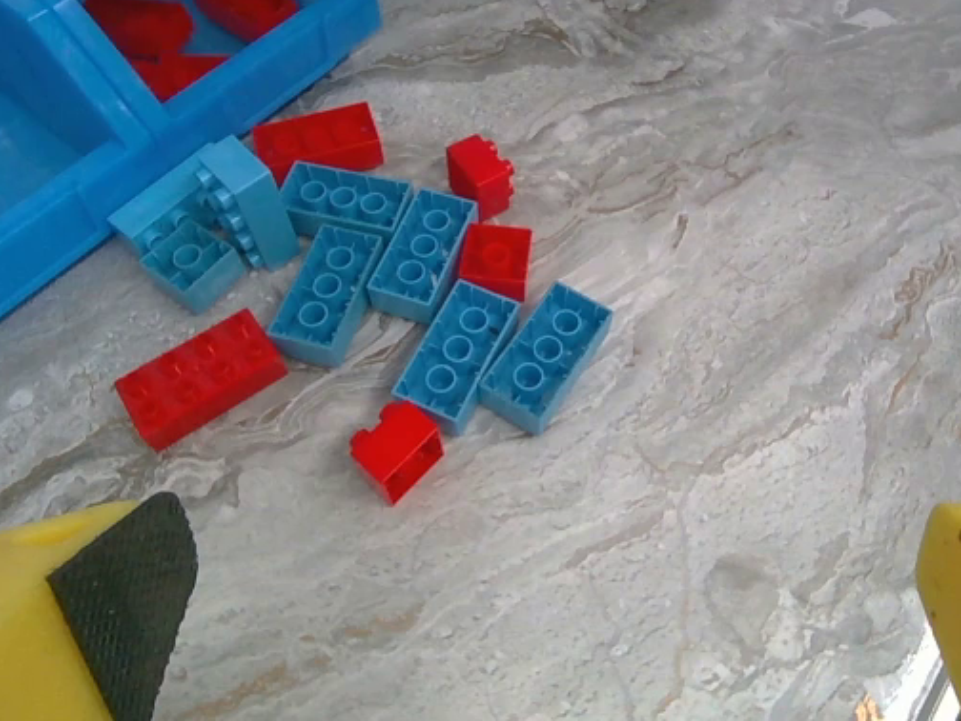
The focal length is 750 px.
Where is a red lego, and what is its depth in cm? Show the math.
Position in the image: (216, 369)
Opposite edges: (180, 346), (220, 413)
Span in pixels = √((220 - 180)² + (413 - 346)²) = 78 px
Actual span ≈ 3.5 cm
Distance = focal length · actual span / span in pixels = 750 · 3.5 / 78 = 33.7 cm
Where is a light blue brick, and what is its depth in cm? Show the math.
Position in the image: (475, 321)
Opposite edges: (428, 411), (495, 294)
Span in pixels = √((495 - 428)² + (411 - 294)²) = 135 px
Actual span ≈ 6.2 cm
Distance = focal length · actual span / span in pixels = 750 · 6.2 / 135 = 34.4 cm
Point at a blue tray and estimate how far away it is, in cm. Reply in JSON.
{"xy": [42, 130], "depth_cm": 41.8}
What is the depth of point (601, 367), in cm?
35.2
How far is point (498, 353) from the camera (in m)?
0.34
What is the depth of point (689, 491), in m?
0.32
